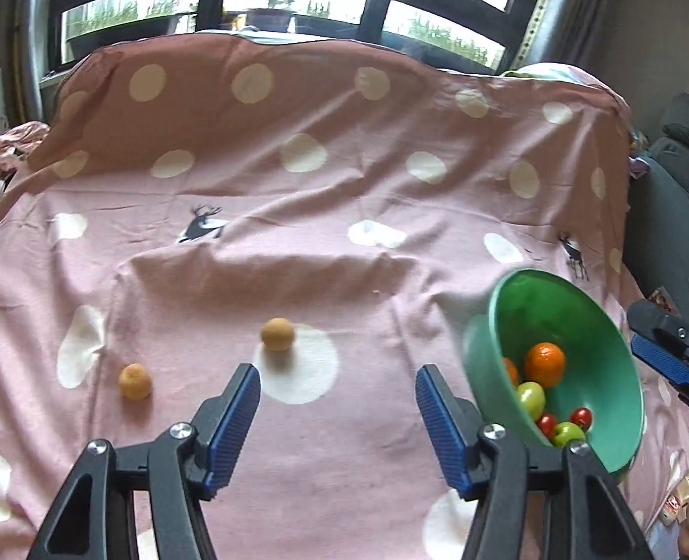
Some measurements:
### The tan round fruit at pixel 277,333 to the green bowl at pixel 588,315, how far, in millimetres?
319 mm

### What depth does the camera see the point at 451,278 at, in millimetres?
321 mm

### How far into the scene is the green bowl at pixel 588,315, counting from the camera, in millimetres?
259 mm

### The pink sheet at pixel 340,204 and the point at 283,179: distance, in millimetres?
85 mm

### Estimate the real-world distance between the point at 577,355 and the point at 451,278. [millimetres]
180 mm

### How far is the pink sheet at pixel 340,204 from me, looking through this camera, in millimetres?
385 mm

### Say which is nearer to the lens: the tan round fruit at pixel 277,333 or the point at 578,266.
the tan round fruit at pixel 277,333

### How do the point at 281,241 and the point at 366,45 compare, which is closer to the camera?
the point at 281,241

